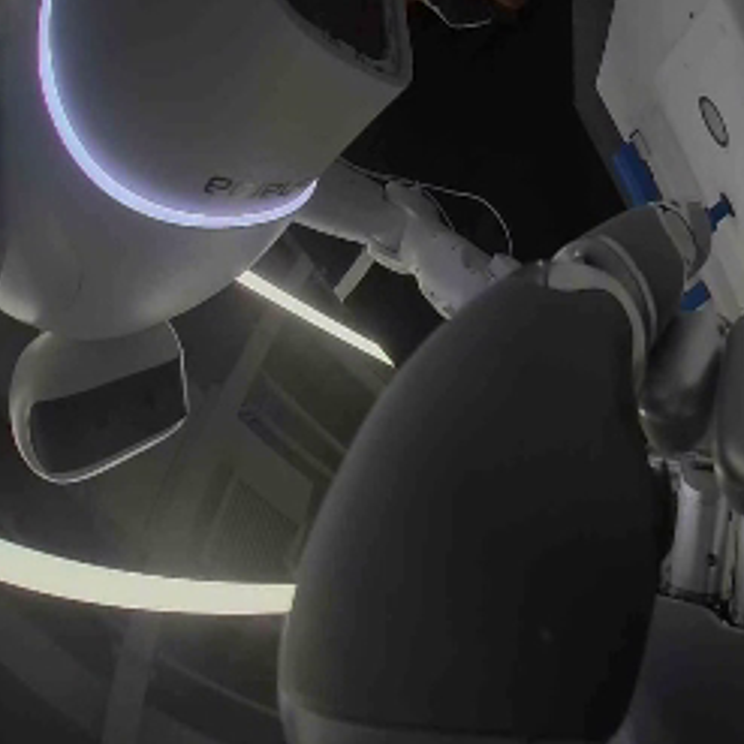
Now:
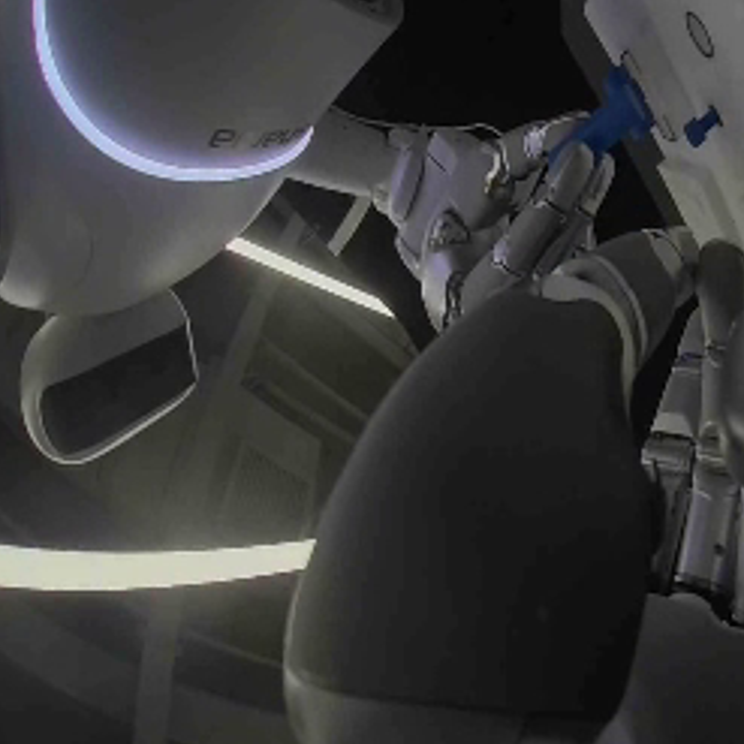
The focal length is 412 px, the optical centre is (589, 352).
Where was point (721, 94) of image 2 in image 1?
[734, 184]
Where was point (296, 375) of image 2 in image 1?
[294, 414]
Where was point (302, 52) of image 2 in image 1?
[304, 106]
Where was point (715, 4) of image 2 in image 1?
[732, 90]
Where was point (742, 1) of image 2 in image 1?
out of view
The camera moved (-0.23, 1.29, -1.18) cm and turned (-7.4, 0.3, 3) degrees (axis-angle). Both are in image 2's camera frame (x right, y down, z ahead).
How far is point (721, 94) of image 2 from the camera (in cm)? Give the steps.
Same point in image 1: (734, 184)
Lens distortion: too large to triangulate
Depth ~ 17.8 cm
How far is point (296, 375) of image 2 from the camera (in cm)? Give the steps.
Same point in image 1: (294, 414)
Lens distortion: too large to triangulate
Depth ~ 254.5 cm
